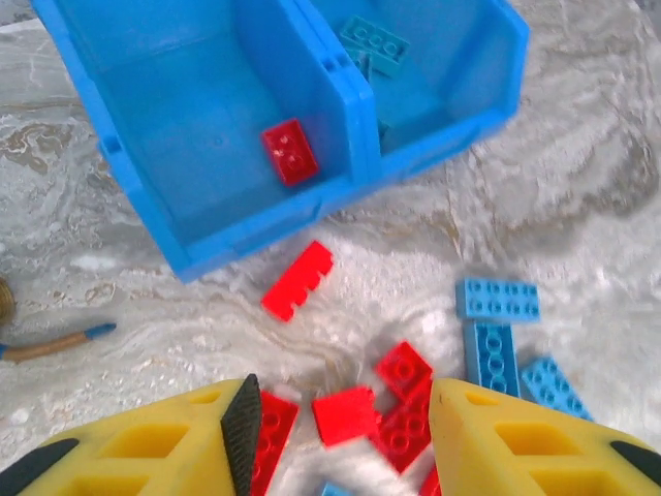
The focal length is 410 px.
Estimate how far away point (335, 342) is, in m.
0.319
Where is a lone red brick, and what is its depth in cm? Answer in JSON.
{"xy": [297, 280], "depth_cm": 29.9}
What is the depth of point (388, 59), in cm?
38.3
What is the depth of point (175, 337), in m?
0.304
